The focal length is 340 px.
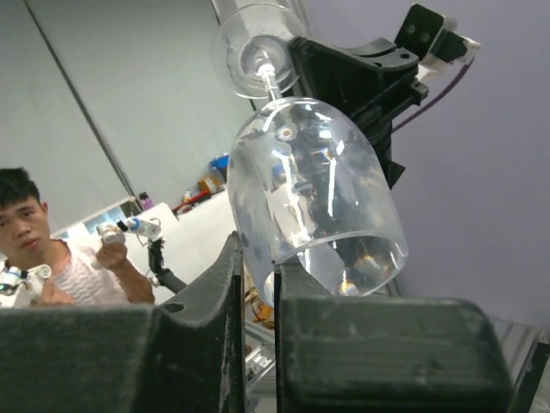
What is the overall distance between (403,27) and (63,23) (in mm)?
3492

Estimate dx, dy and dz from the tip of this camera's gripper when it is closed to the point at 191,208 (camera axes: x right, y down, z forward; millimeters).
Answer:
(-805, 24, 2876)

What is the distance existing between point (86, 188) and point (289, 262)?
3.293m

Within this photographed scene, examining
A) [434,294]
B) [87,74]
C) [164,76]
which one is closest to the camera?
[434,294]

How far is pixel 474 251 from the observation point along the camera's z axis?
0.674 metres

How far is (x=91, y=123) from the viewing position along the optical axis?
115.34 inches

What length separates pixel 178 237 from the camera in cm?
263.9

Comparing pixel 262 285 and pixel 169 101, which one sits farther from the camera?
pixel 169 101

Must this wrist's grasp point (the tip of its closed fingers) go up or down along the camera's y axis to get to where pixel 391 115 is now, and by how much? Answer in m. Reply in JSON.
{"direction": "up", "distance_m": 0.095}

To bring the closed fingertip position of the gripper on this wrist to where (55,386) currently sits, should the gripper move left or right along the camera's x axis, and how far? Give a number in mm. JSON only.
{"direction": "left", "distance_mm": 16}

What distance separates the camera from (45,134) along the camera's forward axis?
2.795m

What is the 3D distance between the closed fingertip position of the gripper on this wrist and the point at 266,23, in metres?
0.164

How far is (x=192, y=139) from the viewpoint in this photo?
130.36 inches

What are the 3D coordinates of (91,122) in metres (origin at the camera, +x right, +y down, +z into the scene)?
(-1.661, -0.711, 2.929)

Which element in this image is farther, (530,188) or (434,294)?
(434,294)

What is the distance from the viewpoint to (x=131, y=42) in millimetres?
3073

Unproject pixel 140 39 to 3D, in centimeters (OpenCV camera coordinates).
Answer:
(-130.9, -153.0, 310.9)

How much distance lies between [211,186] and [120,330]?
326.2 centimetres

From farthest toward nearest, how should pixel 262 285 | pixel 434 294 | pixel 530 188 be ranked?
pixel 434 294, pixel 530 188, pixel 262 285

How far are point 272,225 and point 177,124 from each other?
11.035 feet

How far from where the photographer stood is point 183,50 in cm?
329.4

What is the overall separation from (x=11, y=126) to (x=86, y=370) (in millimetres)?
3484

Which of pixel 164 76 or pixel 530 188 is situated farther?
pixel 164 76

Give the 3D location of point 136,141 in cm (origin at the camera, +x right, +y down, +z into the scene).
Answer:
(-132.9, -57.1, 307.8)

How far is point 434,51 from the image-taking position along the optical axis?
1.003ft

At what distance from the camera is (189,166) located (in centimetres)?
328.2

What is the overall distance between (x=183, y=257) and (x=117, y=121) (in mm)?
1422
